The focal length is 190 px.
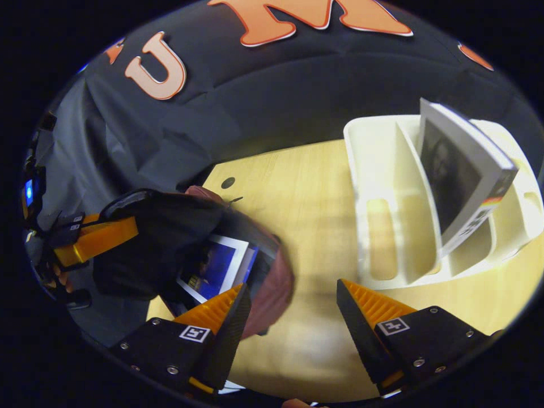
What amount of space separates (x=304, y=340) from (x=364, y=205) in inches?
12.29

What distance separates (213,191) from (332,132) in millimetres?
439

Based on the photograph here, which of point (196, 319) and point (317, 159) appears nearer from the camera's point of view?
point (196, 319)

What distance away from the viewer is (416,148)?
21.8cm

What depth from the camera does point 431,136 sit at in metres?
0.141

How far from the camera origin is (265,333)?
10.23 inches

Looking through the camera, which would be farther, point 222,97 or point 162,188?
point 162,188

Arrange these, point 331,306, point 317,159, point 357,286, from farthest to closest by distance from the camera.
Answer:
point 317,159 → point 331,306 → point 357,286

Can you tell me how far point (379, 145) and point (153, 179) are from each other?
0.744m

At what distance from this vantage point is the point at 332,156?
0.473 m

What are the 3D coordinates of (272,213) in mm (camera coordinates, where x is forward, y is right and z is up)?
(436, 2, -25)

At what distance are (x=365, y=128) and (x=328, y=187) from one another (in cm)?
20.4

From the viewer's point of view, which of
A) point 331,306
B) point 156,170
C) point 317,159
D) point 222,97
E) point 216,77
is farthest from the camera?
point 156,170

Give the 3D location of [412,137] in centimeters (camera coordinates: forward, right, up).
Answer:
(20.9, 22.1, 12.3)

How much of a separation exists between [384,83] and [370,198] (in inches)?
11.82

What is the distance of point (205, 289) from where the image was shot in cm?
30.0

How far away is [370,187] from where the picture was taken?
1.068ft

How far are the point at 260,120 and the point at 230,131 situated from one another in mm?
115

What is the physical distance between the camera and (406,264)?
225 mm

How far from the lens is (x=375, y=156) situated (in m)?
0.264

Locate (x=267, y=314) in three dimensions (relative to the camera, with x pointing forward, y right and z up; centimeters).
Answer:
(25.8, -1.2, -21.3)

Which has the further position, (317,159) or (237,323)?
(317,159)

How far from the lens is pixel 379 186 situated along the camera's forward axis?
0.318m
